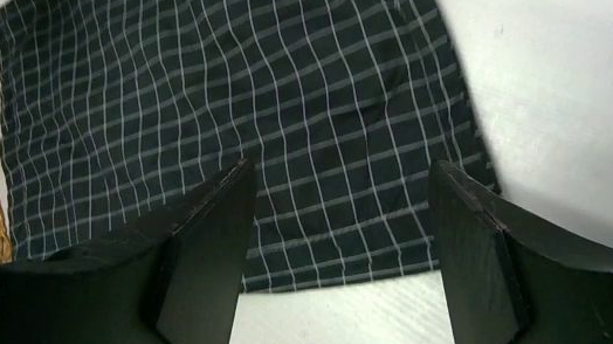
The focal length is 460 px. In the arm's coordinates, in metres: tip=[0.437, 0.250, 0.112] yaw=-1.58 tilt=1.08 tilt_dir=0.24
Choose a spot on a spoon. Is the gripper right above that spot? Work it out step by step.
Spoon: pixel (1, 229)
Going straight down, the gripper lands at: (429, 174)
Offset right in the picture ≈ -0.389 m
Offset up in the picture ≈ -0.045 m
Picture right, in the arm's axes = (cos(yaw), sin(yaw)) = (cos(-1.58), sin(-1.58)) = (-0.009, -1.000)
Picture up, in the arm's axes = (-sin(yaw), cos(yaw)) = (1.000, -0.009)
Move = offset right × picture right + offset up × picture up = -0.389 × (-0.009, -1.000) + (-0.045) × (1.000, -0.009) = (-0.041, 0.389) m
Goal = tip + move = (0.437, 0.250) + (-0.041, 0.389) = (0.396, 0.639) m
Distance to move = √((-0.041)² + 0.389²) = 0.391 m
Lined up (within 0.02 m)? 0.391 ≥ 0.02, so no
